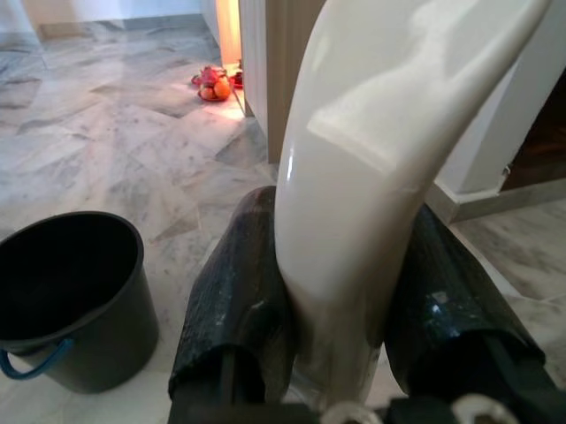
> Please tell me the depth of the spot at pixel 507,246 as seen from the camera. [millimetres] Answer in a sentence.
The spot at pixel 507,246 sits about 1010 mm away.
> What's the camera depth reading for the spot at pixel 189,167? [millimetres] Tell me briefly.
Estimated at 1272 mm.
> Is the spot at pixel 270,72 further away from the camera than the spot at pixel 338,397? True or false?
True
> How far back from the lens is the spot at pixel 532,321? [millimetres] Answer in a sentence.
That's 850 mm.
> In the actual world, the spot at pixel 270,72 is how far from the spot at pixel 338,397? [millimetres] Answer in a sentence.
I'd say 1117 mm.
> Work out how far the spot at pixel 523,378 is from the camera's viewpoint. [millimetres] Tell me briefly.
About 72 mm.
